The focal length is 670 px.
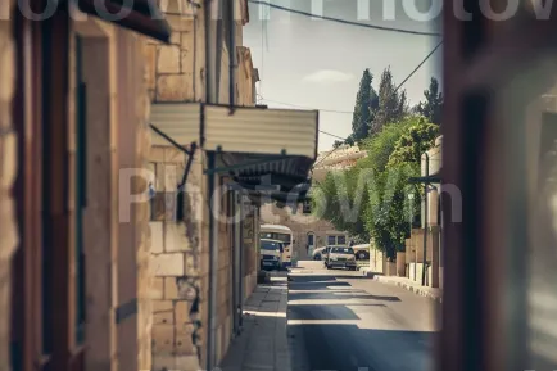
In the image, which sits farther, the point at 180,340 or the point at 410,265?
the point at 410,265

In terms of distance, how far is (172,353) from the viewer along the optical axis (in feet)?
30.0

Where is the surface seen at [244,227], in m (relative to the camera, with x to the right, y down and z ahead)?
(-0.93, 1.16, 18.25)

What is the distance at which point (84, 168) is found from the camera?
441 centimetres

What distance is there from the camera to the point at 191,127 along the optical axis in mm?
9050

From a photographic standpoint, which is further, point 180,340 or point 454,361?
point 180,340

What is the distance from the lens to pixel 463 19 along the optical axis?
244 cm

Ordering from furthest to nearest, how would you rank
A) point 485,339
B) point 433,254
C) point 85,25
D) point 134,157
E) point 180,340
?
point 433,254 → point 180,340 → point 134,157 → point 85,25 → point 485,339

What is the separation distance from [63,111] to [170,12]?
6051mm

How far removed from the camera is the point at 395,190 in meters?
36.6

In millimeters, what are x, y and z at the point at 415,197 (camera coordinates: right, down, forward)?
(6813, 578, 33132)

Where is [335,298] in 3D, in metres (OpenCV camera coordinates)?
(1.98, 3.92, 23.06)

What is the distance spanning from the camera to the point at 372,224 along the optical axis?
1522 inches

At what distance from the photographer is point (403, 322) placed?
55.2 ft

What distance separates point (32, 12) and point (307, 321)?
14.3 metres

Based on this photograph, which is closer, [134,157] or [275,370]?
[134,157]

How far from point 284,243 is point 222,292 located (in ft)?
104

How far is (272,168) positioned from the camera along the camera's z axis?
34.8 feet

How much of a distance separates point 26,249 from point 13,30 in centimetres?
107

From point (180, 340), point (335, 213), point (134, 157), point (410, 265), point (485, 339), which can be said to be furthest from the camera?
point (335, 213)

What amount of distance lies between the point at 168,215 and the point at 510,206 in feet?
23.3

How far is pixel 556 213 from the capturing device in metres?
2.87

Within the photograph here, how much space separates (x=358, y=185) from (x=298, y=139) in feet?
122
